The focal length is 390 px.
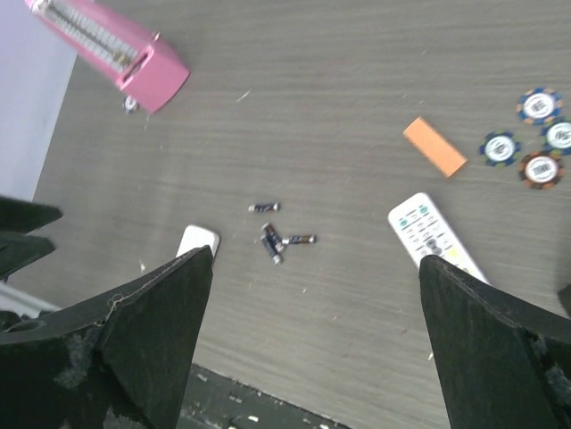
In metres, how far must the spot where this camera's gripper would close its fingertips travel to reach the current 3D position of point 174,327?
0.057

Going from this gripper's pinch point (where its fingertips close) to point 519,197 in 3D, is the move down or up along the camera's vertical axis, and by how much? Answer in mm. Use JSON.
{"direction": "up", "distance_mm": 34}

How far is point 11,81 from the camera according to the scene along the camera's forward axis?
0.769 m

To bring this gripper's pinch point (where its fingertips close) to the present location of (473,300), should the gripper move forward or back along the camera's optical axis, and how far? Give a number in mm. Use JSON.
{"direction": "back", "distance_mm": 57}

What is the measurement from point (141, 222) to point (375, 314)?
0.386 meters

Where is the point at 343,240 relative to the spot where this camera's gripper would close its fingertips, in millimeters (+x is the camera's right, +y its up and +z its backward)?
(57, -14, -302)

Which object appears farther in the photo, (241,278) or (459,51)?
(241,278)

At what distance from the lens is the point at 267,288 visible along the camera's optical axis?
1.598 ft

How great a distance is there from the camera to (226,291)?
515 millimetres

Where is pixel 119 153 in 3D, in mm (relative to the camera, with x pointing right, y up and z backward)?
(-273, 102, -668)

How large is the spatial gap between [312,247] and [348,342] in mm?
118

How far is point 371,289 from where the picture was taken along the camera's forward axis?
0.424m

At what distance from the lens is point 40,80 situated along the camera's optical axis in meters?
0.809

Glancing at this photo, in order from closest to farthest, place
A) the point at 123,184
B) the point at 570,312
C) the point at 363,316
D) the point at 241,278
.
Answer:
the point at 570,312, the point at 363,316, the point at 241,278, the point at 123,184

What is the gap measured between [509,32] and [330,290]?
351mm

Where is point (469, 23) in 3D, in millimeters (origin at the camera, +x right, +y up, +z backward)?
(213, 220, -425)

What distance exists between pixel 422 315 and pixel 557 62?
0.299 meters

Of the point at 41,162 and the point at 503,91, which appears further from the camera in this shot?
the point at 41,162

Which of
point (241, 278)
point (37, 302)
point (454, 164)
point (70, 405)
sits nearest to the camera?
point (70, 405)

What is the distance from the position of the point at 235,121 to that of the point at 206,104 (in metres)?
0.068

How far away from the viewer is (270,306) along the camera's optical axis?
18.92 inches

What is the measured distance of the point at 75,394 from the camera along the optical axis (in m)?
0.071

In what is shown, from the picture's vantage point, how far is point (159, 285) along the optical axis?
0.107 meters

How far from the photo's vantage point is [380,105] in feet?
1.509

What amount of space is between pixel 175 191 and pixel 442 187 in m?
0.382

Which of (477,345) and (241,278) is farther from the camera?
(241,278)

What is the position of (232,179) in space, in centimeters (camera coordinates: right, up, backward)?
(-7.2, 4.9, -54.6)
